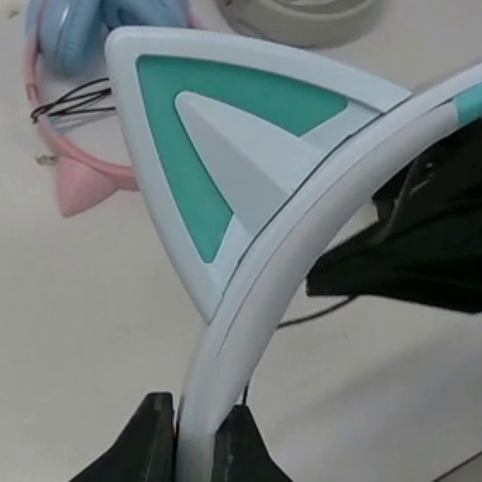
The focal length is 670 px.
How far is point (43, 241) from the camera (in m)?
0.548
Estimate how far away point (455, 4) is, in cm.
74.2
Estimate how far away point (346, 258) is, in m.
0.271
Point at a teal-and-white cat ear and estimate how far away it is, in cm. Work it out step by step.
Position in the image: (229, 117)
Edges: (113, 35), (293, 193)
Apparent span = √((293 − 113)² + (193 − 35)²) = 240 px
Physical span ≈ 4.1 cm
Depth = focal length × physical span / apparent span = 670 × 4.1 / 240 = 11.4 cm
